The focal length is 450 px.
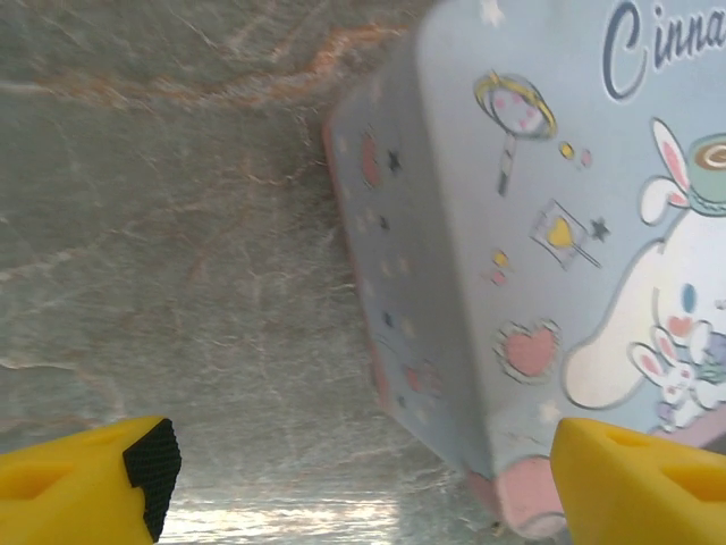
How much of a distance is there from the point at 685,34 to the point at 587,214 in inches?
2.18

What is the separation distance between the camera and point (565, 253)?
104 millimetres

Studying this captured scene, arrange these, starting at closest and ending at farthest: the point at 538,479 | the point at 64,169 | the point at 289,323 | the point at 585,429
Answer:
the point at 585,429 < the point at 538,479 < the point at 64,169 < the point at 289,323

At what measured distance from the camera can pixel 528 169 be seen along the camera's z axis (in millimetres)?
98

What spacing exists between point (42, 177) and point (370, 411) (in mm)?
135

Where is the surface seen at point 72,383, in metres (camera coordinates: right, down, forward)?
(-0.088, 0.034, 0.136)

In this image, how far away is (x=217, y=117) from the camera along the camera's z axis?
14.6 centimetres

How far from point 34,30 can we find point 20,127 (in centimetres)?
2.8

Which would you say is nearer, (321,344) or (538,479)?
(538,479)

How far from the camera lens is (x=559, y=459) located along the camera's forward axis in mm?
92

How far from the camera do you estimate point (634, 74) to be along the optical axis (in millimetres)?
107

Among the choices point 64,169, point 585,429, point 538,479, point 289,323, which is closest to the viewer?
point 585,429

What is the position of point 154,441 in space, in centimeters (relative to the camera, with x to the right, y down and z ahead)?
(-3.9, 3.2, 8.5)

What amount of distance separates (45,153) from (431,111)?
11.4cm

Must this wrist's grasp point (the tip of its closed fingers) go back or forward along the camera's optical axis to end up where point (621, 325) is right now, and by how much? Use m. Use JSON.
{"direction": "forward", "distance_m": 0.019}

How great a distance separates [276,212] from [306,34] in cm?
6.3

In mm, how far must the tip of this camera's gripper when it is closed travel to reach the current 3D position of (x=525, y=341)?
43

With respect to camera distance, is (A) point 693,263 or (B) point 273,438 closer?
(A) point 693,263

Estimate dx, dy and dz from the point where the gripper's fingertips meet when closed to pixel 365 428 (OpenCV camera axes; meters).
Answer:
(0.002, 0.026, 0.080)

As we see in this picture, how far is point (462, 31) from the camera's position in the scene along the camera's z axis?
90 millimetres

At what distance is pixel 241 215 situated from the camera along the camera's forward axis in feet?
0.496

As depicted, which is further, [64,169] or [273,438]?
[273,438]

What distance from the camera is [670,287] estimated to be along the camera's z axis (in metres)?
0.119

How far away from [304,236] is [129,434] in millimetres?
92

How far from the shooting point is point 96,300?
13.7 cm

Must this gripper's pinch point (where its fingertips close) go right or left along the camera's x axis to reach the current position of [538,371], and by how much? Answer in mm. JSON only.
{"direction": "right", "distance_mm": 41}

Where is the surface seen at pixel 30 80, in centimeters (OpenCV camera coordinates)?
(-9.4, -5.6, 12.7)
